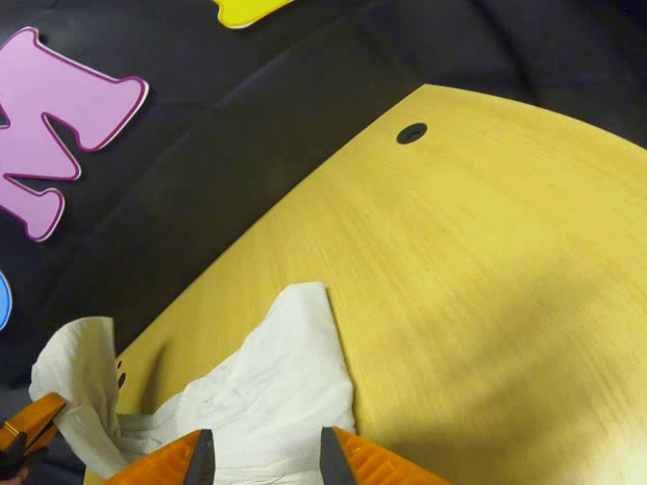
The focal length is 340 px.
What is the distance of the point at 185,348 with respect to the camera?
49.1cm

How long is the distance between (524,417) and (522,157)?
31.5 centimetres

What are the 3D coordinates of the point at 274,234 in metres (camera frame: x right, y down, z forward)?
(-0.082, -0.016, 0.561)

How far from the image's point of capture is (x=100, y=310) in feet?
1.900

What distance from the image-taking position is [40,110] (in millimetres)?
334

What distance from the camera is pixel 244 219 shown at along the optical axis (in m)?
0.605

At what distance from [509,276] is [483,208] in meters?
0.100

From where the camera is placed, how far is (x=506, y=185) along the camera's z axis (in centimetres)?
32.8

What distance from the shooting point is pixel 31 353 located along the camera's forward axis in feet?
1.753

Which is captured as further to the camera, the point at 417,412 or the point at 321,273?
the point at 321,273

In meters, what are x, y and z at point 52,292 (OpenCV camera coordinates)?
(-0.544, 0.098, 0.506)

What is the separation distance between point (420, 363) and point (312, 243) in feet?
0.886

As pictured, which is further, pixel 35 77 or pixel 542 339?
pixel 35 77

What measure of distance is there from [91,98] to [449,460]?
24.90 inches

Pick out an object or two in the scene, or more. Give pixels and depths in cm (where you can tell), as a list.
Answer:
- white trousers (274, 389)
- yellow wooden table (527, 259): 25.4 cm

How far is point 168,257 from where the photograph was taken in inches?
22.99

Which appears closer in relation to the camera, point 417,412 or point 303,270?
point 417,412

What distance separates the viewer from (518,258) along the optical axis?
0.261 metres
